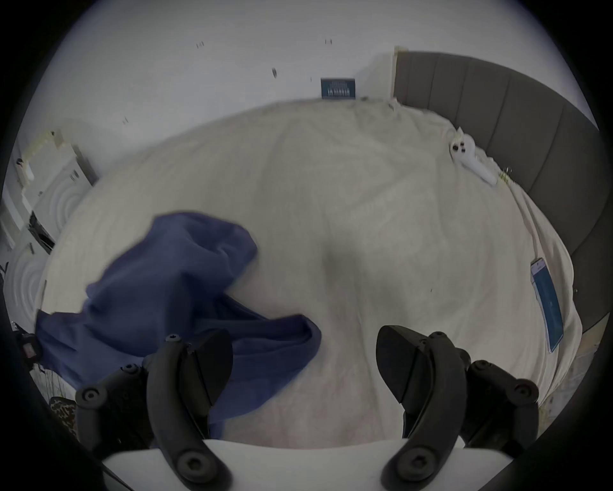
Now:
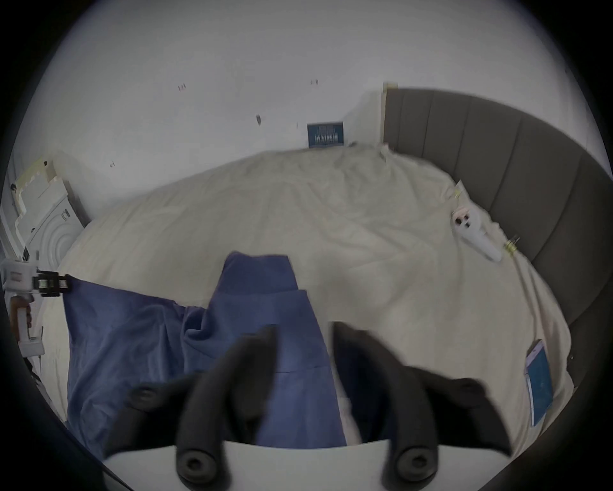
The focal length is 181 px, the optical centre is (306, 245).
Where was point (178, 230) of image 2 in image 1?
[200, 153]
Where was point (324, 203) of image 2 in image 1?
[337, 127]
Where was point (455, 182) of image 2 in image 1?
[455, 128]
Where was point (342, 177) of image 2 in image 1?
[352, 115]
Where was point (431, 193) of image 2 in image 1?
[432, 132]
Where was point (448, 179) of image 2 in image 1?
[448, 124]
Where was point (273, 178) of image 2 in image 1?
[289, 115]
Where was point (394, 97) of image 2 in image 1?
[404, 60]
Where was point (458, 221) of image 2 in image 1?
[455, 147]
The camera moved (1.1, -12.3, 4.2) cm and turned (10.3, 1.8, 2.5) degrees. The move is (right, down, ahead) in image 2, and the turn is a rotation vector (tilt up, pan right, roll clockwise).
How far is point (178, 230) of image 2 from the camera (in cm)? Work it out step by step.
In image 1: (200, 153)
Lens distortion: too large to triangulate
Estimated depth ≈ 37.2 cm
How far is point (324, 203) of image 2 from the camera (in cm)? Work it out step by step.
In image 1: (337, 127)
Lens distortion: too large to triangulate
Estimated depth ≈ 36.8 cm
